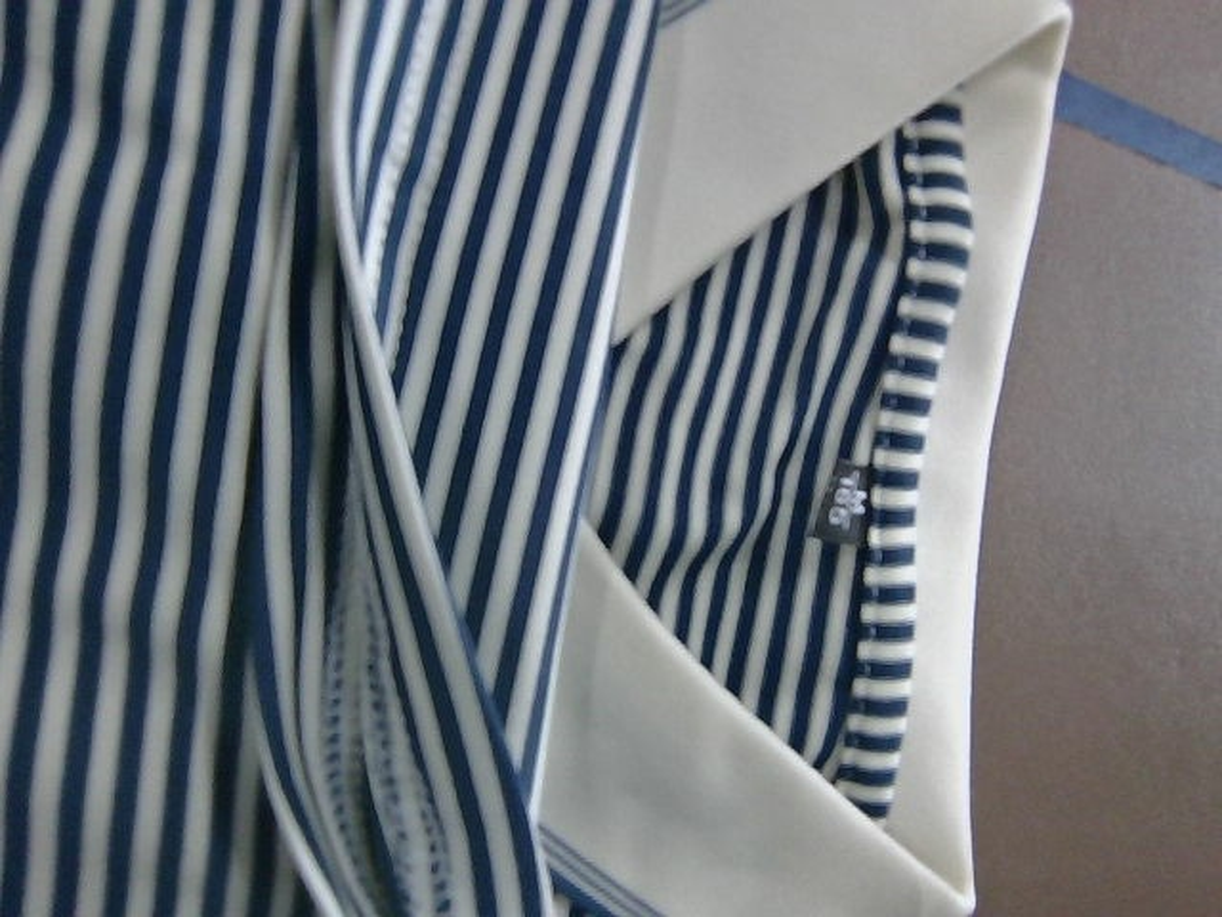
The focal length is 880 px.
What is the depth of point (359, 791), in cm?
12.8
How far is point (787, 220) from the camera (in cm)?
15.4
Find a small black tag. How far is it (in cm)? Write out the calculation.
Location: (846, 495)
Edges: (837, 540), (858, 467)
Size in the image = √((858 - 837)² + (540 - 467)²) = 76 px
Real size ≈ 1.3 cm
Distance from the camera = focal length · real size / size in the image = 880 · 1.3 / 76 = 15.1 cm
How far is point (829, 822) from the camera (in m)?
0.152
